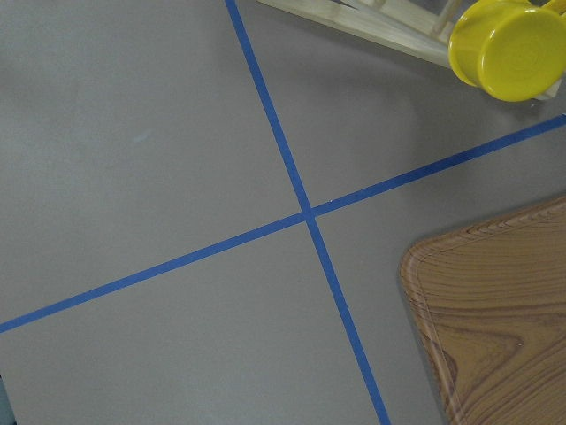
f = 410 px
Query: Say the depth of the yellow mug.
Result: about 299 mm
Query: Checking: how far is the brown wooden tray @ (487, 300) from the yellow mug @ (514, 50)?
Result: about 221 mm
